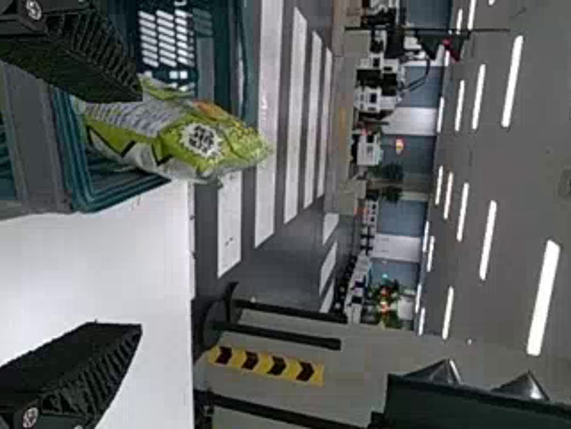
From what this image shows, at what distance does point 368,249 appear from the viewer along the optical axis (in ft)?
48.558

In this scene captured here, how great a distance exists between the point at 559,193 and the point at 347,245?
8347 mm

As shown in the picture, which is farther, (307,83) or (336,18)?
(336,18)

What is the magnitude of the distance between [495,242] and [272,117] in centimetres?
415.1

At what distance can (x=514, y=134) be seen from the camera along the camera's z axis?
5339 millimetres

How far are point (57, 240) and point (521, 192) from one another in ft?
17.929

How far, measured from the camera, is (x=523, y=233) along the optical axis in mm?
4582

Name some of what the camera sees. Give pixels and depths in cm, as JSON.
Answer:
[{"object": "green bag", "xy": [182, 138], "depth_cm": 29.5}]

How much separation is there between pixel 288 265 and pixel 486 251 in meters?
3.435

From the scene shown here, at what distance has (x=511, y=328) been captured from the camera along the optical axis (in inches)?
182.47

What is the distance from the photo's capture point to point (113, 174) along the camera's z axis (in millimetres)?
325

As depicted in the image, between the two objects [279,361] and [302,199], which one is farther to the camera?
[302,199]

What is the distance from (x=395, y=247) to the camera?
14530 mm

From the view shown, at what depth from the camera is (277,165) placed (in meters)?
3.789

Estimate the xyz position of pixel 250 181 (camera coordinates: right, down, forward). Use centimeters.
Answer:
(-28.2, -27.0, 316.0)

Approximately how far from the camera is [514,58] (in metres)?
5.498

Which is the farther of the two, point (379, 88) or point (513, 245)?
point (379, 88)

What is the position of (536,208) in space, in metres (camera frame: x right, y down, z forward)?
(2.807, -0.071, 4.299)
